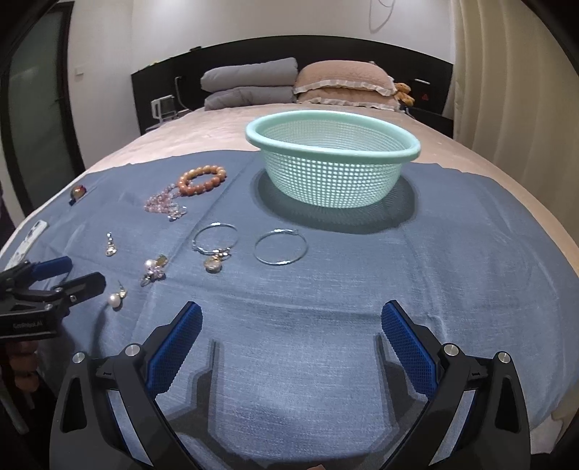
the surface at column 165, row 352 / the surface at column 252, row 222 distance: 16.1 centimetres.
the surface at column 304, row 55 / the surface at column 302, row 151 distance: 172.9 centimetres.
the surface at column 375, row 265 / the surface at column 361, row 225 distance: 5.4 centimetres.
lens-to-surface at column 375, row 265 distance: 16.4 centimetres.
the surface at column 302, row 151 camera range: 16.7 centimetres.
farther one between the surface at column 361, row 225 and the surface at column 165, row 352: The surface at column 361, row 225.
